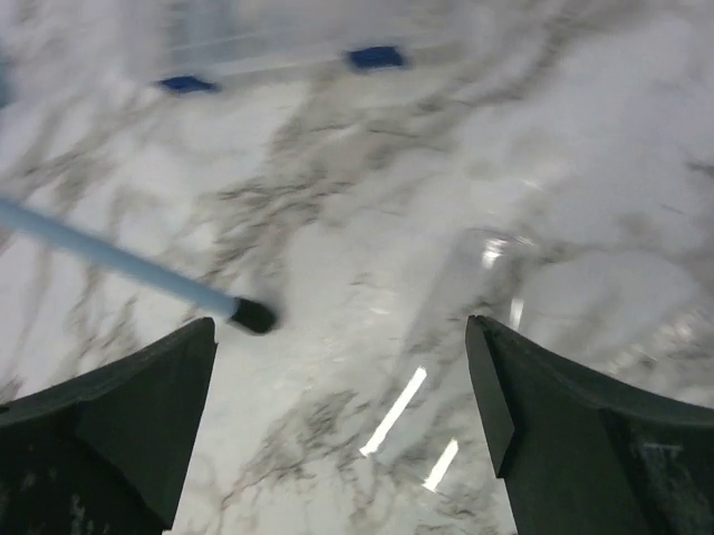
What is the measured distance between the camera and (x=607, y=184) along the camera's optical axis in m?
0.207

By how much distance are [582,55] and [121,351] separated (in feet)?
1.161

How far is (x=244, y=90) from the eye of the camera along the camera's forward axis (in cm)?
27.9

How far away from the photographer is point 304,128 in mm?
265

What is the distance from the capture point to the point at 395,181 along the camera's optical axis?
24.5 cm

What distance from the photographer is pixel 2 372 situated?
1.255 ft

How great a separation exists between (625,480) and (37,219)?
247mm

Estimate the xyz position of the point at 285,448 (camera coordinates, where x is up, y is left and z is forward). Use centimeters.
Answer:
(-11.4, 4.8, 27.9)

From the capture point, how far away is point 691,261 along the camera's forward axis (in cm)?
19.6

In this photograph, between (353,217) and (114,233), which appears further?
(114,233)

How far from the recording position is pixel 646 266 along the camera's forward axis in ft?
0.665

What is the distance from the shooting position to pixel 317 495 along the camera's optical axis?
0.893 feet

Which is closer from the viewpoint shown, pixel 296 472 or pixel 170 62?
pixel 170 62

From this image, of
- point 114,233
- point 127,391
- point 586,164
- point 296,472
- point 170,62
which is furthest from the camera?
point 114,233

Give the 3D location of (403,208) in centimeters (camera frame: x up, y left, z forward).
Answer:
(3.4, -2.4, 24.4)

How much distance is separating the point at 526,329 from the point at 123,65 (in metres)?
0.329

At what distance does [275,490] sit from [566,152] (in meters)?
0.265
